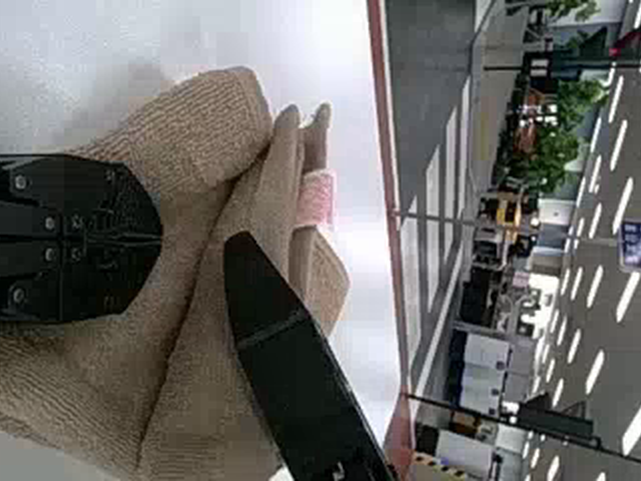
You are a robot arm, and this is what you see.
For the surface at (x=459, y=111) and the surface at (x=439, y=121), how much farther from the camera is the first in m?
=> About 0.68 meters.
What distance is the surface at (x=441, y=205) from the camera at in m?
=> The camera is 4.50 meters from the surface at (x=441, y=205).
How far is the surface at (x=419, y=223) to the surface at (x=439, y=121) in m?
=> 0.94 meters or so.
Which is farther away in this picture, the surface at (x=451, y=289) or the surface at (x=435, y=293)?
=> The surface at (x=451, y=289), it's more distant.
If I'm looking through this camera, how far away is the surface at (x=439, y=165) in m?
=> Estimated at 4.20 meters.
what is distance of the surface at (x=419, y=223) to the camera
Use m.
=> The depth is 4.00 meters.
